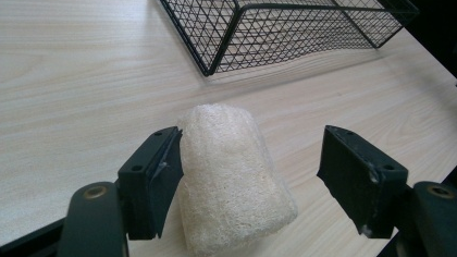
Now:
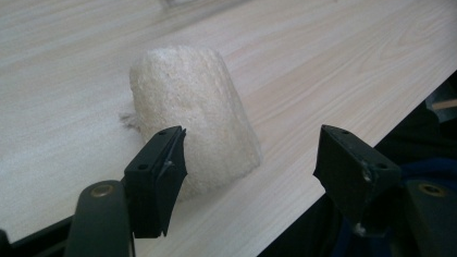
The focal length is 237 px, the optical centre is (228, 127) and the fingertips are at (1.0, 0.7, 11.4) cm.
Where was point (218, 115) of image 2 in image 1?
[257, 162]
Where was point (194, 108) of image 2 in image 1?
[235, 154]
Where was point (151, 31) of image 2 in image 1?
[189, 101]
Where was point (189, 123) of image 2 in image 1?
[231, 167]
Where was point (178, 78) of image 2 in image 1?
[223, 128]
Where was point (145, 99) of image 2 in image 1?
[190, 144]
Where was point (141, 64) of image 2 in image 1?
[191, 116]
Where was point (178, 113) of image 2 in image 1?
[221, 157]
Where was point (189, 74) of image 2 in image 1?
[232, 126]
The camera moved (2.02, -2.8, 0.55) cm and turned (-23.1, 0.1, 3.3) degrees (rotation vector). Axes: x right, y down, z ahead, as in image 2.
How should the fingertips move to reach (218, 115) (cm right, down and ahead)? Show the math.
Match in image 1: (257, 162)
Lens distortion: small
With the camera's turn undone = (257, 162) rotated by (23.1, -0.1, -3.3) degrees = (256, 63)
Disparity in y = 63 - 115 = -52 px
Pixels from centre = 63 - 127 = -64 px
Depth = (focal length · move down - pixels from centre · move ahead) / disparity = (237 · (-2.8) - (-64) · 0.55) / (-52) = (-663.6 - (-35.2)) / (-52) = -628.4 / (-52) = 12.1 cm
Right of the camera = (x - centre x) · depth / focal length = (218 - 228) · 12.1 / 237 = -0.5 cm
Down from the camera = (y - centre y) · depth / focal length = (115 - 127) · 12.1 / 237 = -0.6 cm
From the fingertips = (right, down, depth) - fingertips = (-0.5, -0.6, 12.1) - (1.0, 0.7, 11.4) = (-1.5, -1.3, 0.7) cm
If I closed now, would that point be between the fingertips? maybe
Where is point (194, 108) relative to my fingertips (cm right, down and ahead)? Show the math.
Match in image 1: (235, 154)
Lens distortion: small
With the camera's turn undone = (235, 154) rotated by (23.1, -0.1, -3.3) degrees = (234, 56)
Disparity in y = 56 - 108 = -52 px
Pixels from centre = 56 - 127 = -71 px
Depth = (focal length · move down - pixels from centre · move ahead) / disparity = (237 · (-2.8) - (-71) · 0.55) / (-52) = (-663.6 - (-39.05)) / (-52) = -624.55 / (-52) = 12.0 cm
Right of the camera = (x - centre x) · depth / focal length = (194 - 228) · 12.0 / 237 = -1.7 cm
Down from the camera = (y - centre y) · depth / focal length = (108 - 127) · 12.0 / 237 = -1.0 cm
From the fingertips = (right, down, depth) - fingertips = (-1.7, -1.0, 12.0) - (1.0, 0.7, 11.4) = (-2.7, -1.7, 0.6) cm
If I closed now, would that point be between the fingertips? maybe
